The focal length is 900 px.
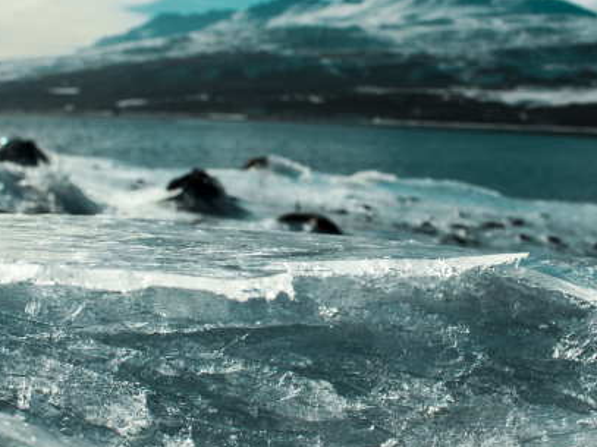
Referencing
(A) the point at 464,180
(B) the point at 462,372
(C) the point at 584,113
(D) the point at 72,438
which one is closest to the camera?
(D) the point at 72,438

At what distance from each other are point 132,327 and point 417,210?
15875 millimetres

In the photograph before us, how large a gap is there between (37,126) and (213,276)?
193 feet

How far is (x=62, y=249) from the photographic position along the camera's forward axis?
17.6 feet

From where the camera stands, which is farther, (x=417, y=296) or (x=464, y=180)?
(x=464, y=180)

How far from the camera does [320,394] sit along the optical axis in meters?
3.76

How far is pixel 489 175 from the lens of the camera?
109ft

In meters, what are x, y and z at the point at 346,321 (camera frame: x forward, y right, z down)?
(4.28, 0.23, 0.47)

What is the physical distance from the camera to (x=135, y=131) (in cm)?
5567

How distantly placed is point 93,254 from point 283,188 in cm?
1528

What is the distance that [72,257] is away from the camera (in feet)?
16.7

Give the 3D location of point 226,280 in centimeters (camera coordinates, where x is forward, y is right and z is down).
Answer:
(468, -36, 30)

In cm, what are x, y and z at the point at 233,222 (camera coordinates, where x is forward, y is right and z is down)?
(1619, -112, -1)

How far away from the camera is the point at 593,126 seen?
59.6 metres

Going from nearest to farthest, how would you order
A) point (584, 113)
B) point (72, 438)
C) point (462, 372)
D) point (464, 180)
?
1. point (72, 438)
2. point (462, 372)
3. point (464, 180)
4. point (584, 113)

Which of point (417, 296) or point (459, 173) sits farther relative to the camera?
point (459, 173)

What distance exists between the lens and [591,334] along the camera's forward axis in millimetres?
4239

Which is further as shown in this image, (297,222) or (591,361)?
(297,222)

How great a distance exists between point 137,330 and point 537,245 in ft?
44.6

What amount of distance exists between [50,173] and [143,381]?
13105mm

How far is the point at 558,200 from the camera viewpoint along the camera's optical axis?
85.1 feet

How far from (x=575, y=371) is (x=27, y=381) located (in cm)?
233

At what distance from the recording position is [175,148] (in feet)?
135
